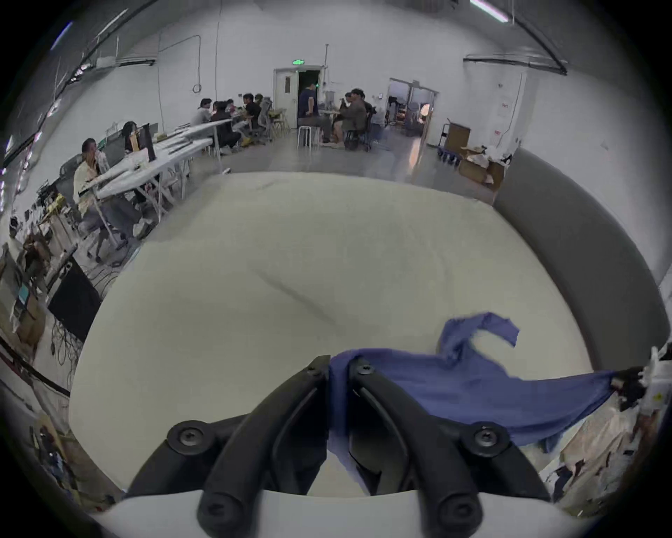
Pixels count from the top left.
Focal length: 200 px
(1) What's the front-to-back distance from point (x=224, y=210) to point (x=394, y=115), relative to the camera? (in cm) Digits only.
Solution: 455.0
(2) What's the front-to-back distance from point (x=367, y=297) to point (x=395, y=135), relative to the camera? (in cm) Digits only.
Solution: 508.4
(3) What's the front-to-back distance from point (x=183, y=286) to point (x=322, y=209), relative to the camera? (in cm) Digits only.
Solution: 31.5
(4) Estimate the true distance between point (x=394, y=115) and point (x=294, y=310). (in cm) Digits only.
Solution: 747.9
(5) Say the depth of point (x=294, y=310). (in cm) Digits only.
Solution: 46.1
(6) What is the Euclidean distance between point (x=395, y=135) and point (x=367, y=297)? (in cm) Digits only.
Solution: 713.1
